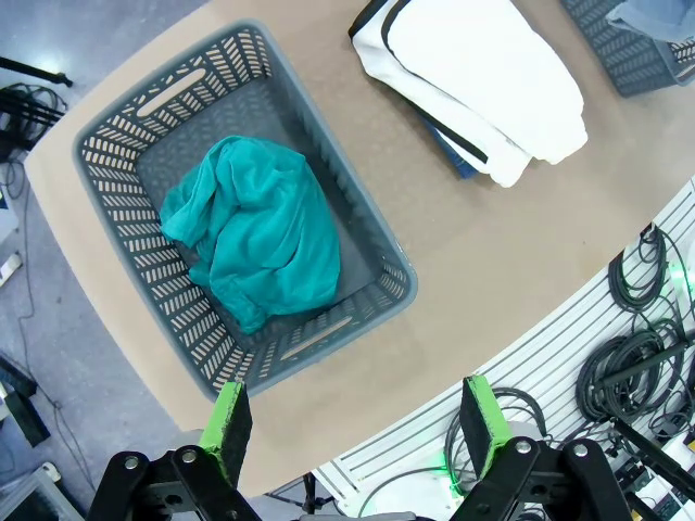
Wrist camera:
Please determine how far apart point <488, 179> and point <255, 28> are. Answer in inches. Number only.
12.5

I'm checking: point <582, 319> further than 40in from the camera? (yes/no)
No.

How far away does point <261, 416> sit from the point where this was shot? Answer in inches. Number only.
18.7

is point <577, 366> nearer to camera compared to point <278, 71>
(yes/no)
No.

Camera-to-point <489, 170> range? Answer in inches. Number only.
16.1

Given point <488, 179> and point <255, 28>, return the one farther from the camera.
point <488, 179>

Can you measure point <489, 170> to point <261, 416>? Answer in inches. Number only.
16.1

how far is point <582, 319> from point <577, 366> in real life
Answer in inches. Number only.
3.7

